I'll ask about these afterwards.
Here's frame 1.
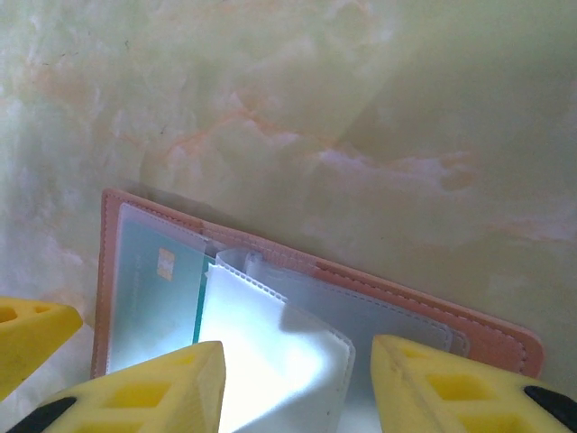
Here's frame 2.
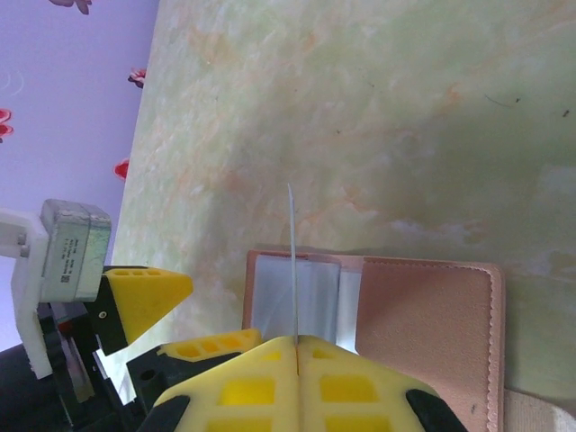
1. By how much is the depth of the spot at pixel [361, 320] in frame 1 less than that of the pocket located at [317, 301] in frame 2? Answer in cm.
8.7
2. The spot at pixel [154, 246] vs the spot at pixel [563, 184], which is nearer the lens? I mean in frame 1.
spot at pixel [563, 184]
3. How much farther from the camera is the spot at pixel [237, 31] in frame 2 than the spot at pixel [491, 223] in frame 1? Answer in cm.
24.5
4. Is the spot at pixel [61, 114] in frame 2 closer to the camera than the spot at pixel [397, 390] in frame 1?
no
